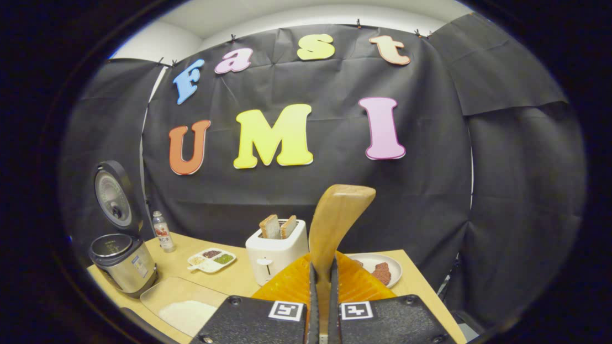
When the point at (307, 118) and the toaster at pixel (276, 250) are compared by camera distance, the farther is the point at (307, 118).
Straight-line distance, the toaster at pixel (276, 250) to the point at (300, 78): 30.4 inches.
Seen from the camera, the point at (399, 91) lies at a depth of 24.2 inches.
From the lens, the point at (362, 159) is about 25.2 inches away.
The z-distance from the camera to the point at (195, 202) is 29.2 inches.
Straight-line distance, the point at (362, 159) to the point at (399, 91): 15.6 inches.
